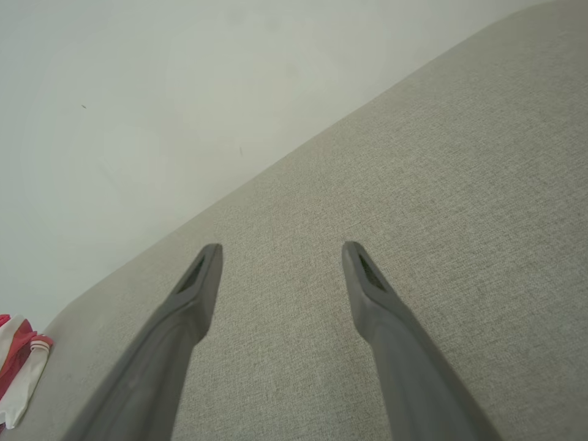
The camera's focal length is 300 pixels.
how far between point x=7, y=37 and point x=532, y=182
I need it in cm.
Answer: 78.5
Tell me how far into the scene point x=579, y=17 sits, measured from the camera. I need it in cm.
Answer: 29.3
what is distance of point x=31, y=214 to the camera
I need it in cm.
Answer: 69.0
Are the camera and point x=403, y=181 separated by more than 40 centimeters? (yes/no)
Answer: no
